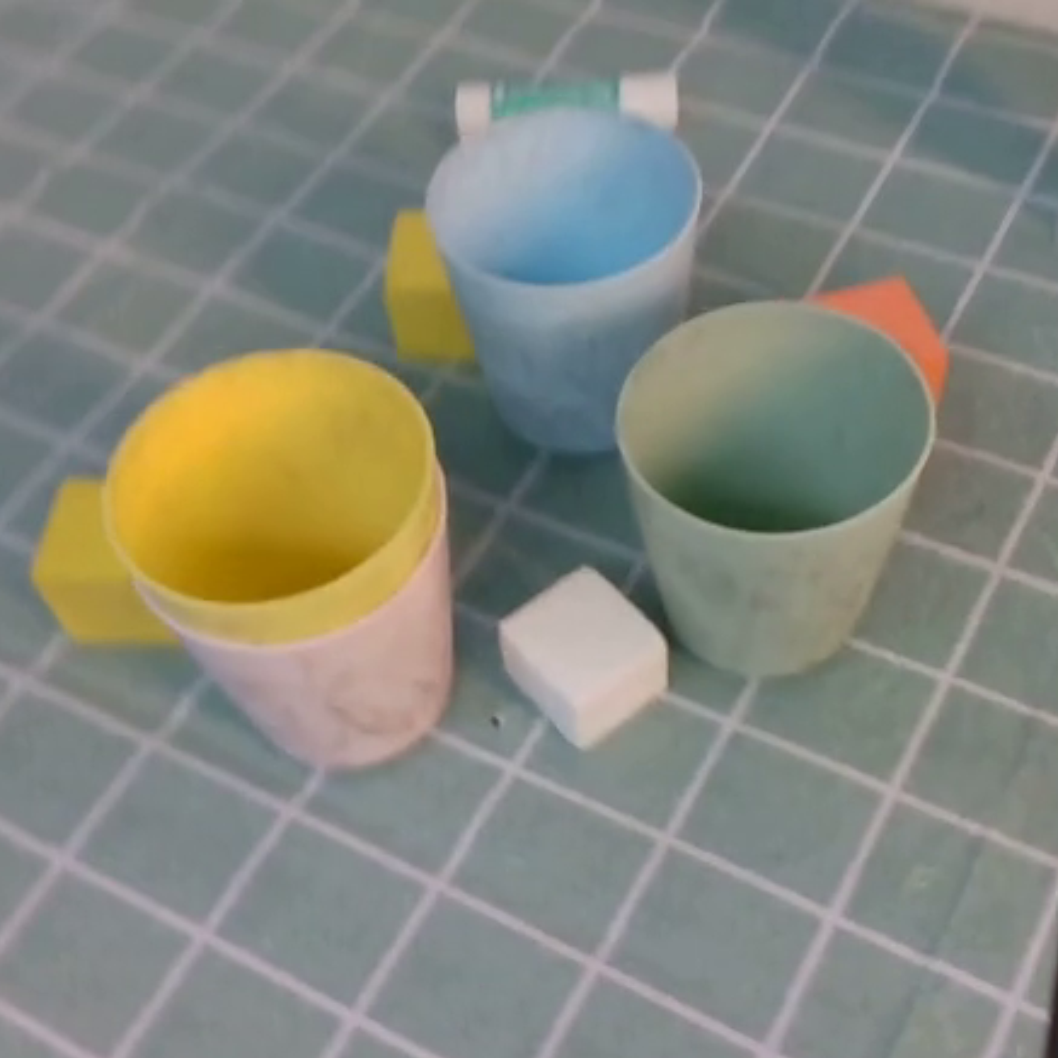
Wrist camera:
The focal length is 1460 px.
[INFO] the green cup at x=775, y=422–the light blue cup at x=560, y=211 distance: 0.103 m
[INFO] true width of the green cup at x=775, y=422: 0.076 m
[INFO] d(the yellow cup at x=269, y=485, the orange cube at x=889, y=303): 0.203 m
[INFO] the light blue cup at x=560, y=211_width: 0.071 m
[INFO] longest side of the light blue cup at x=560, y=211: 0.103 m
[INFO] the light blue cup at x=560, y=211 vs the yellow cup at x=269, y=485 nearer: the yellow cup
